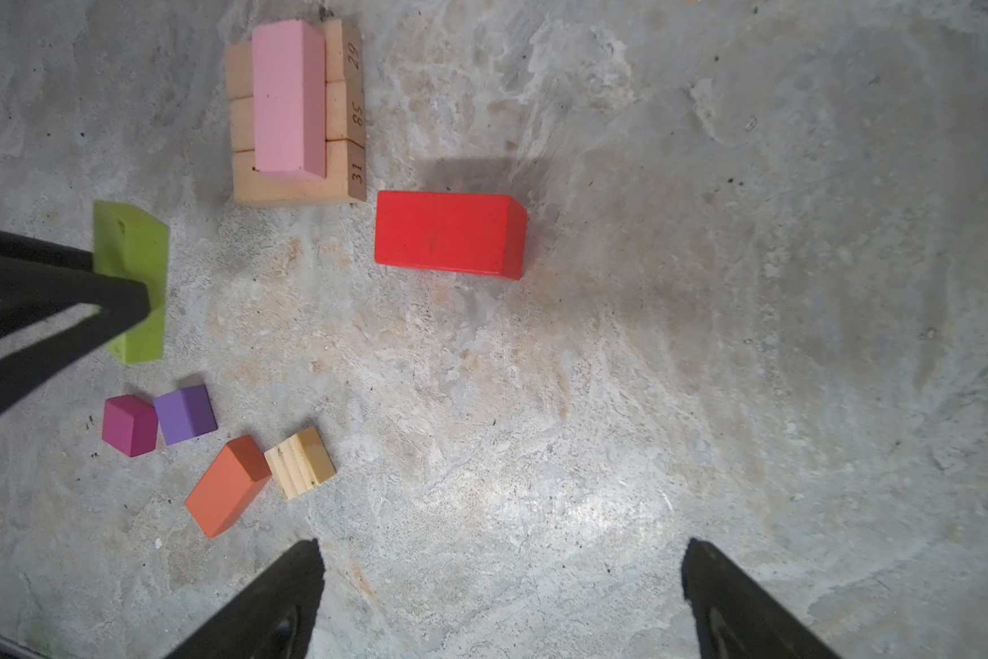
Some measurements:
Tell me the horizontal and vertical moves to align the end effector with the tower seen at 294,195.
10.5 cm to the left; 6.3 cm up
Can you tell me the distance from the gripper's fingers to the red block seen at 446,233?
About 11.5 cm
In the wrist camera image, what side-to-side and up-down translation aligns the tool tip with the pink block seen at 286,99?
9.6 cm to the left; 10.3 cm up
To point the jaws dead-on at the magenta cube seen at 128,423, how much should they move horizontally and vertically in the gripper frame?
24.9 cm to the left; 7.2 cm down
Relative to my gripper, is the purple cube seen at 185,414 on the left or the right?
Left
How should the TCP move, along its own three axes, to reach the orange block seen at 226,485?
16.7 cm to the left; 9.0 cm down; 11.2 cm forward
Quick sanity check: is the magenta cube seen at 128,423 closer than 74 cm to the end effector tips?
Yep
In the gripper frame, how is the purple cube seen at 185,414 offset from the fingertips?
19.6 cm to the left; 5.7 cm down; 13.6 cm forward
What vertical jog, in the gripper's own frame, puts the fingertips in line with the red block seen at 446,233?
5.4 cm up
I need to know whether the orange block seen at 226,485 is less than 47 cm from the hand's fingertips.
Yep
